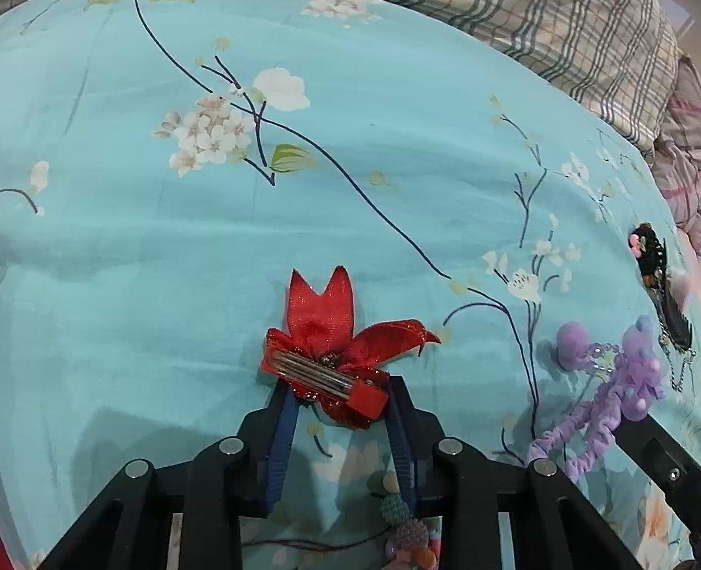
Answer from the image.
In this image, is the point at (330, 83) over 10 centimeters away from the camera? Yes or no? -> Yes
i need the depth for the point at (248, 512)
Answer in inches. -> 2.4 inches or so.
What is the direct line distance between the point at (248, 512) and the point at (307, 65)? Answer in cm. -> That's roughly 19.3 centimeters.
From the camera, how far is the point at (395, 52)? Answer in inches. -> The camera is 6.7 inches from the point at (395, 52).
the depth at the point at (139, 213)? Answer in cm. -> Somewhere near 10.8 centimeters.
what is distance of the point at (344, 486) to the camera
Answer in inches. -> 4.2 inches, roughly.
